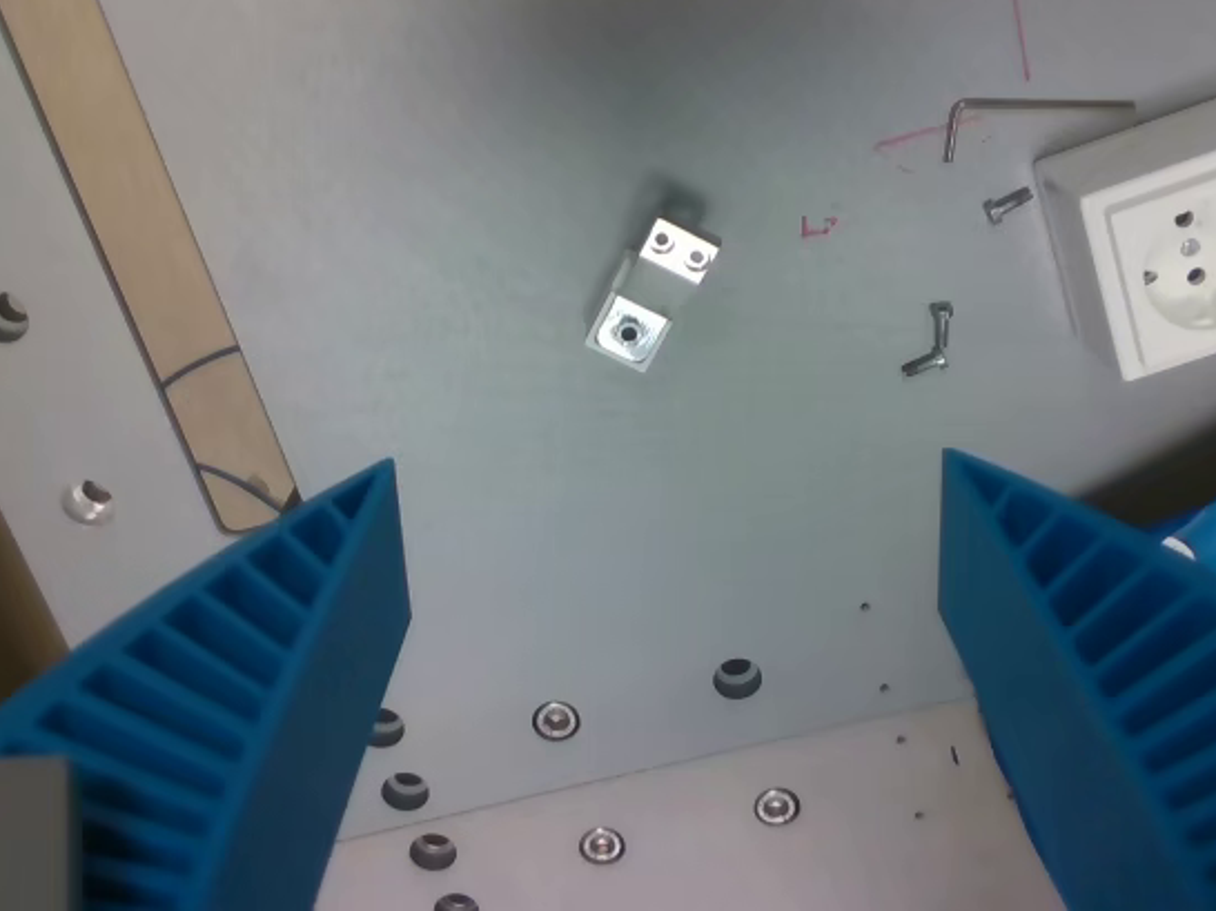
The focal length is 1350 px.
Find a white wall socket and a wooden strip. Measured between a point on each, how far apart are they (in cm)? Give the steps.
White wall socket: at (1188, 239), depth: about 36.7 cm
Wooden strip: at (121, 177), depth: about 38.2 cm
Offset across the image: about 29.4 cm
Depth offset = 38.2 - 36.7 = 1.5 cm
Straight-line distance = sqrt(offset across the image^2 + depth offset^2) = sqrt(29.4^2 + 1.5^2) = 29.4 cm
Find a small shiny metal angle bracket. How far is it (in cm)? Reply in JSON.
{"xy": [653, 292], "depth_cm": 38.8}
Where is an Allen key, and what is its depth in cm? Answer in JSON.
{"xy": [1036, 103], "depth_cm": 38.0}
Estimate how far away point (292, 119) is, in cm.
37.7
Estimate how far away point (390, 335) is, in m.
0.40
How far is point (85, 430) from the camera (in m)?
0.41
